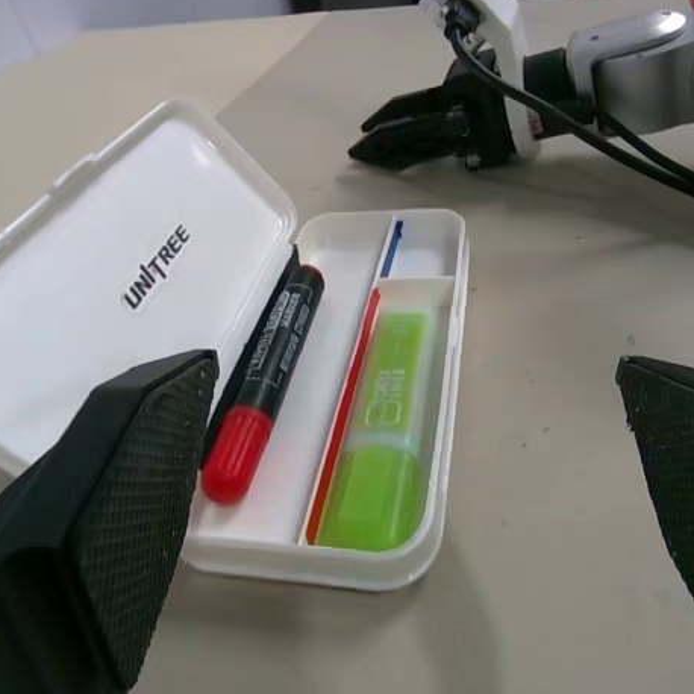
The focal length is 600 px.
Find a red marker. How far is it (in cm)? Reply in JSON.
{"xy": [265, 382], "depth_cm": 22.8}
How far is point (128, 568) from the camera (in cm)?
6.7
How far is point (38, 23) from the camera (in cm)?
84.2
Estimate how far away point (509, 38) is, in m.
0.30
